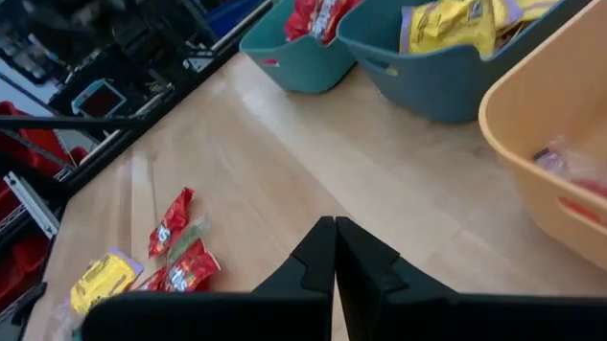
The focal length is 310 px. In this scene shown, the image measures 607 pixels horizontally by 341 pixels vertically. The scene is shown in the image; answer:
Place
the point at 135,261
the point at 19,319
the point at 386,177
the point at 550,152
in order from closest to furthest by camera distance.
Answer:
1. the point at 550,152
2. the point at 386,177
3. the point at 135,261
4. the point at 19,319

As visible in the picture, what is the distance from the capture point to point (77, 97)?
244.8 cm

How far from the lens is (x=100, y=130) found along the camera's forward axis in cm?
64.1

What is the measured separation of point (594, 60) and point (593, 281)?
0.114 m

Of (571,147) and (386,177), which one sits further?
(386,177)

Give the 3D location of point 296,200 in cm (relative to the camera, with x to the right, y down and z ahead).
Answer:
(-0.6, 2.9, 29.2)

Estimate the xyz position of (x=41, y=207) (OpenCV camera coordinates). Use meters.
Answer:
(-0.507, 0.072, 0.598)

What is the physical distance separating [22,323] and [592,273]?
62.9 centimetres

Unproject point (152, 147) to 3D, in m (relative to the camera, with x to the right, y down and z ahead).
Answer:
(-0.288, -0.043, 0.594)

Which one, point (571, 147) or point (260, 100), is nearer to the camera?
point (571, 147)

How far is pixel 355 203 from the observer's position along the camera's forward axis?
0.253 m

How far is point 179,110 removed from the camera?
654mm

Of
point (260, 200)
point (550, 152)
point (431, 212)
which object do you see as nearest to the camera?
point (550, 152)

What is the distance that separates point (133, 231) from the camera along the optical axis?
0.425 meters

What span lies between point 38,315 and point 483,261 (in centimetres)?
54.2

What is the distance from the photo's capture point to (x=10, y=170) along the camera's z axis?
1.958ft

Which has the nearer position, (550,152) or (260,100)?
(550,152)

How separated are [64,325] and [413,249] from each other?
0.414 meters

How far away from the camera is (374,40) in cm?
30.6

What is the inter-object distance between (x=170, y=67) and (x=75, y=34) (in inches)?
11.94

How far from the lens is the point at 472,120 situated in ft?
0.794

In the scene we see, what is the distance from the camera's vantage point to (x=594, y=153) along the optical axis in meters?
0.175

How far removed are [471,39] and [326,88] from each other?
0.181 m
